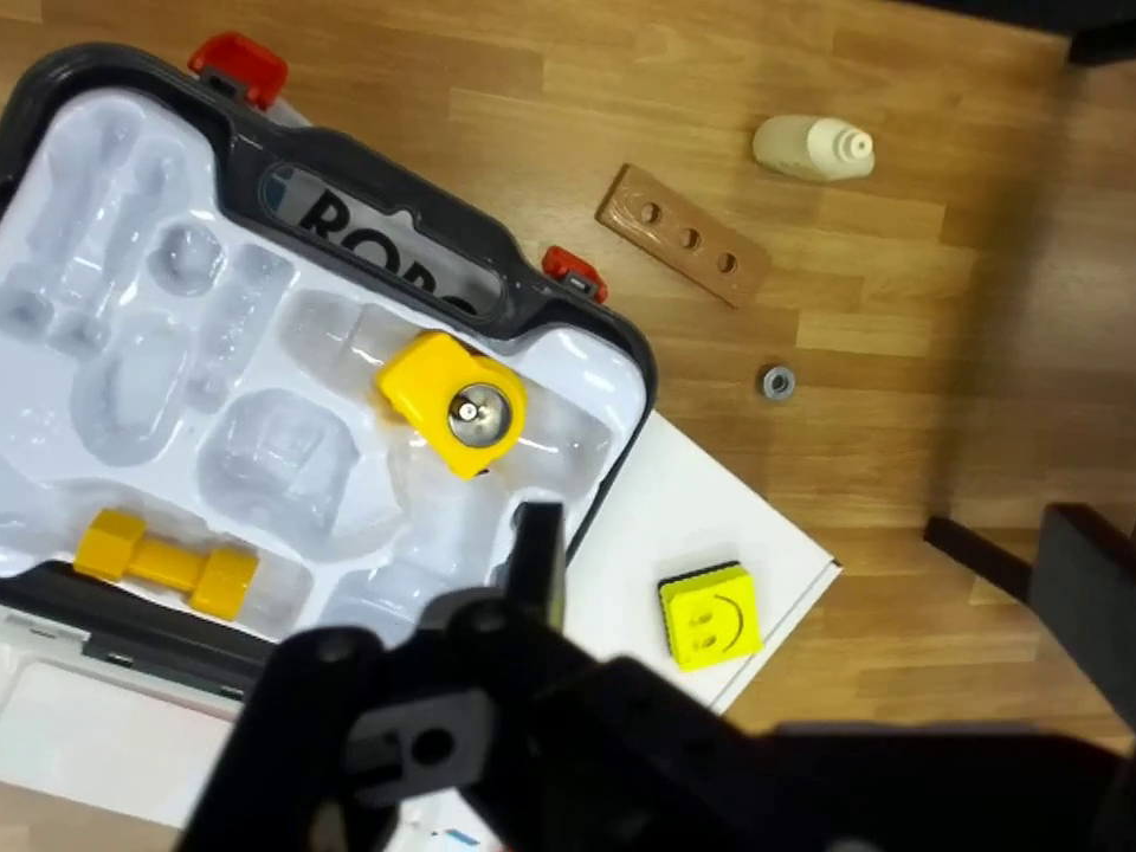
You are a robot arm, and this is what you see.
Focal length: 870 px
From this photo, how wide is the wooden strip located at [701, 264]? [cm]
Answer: 4.2 cm.
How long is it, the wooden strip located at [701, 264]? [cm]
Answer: 12.2 cm.
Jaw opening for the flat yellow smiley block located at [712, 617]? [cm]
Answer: 5.4 cm.
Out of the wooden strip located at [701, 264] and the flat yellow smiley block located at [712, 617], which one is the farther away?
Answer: The wooden strip.
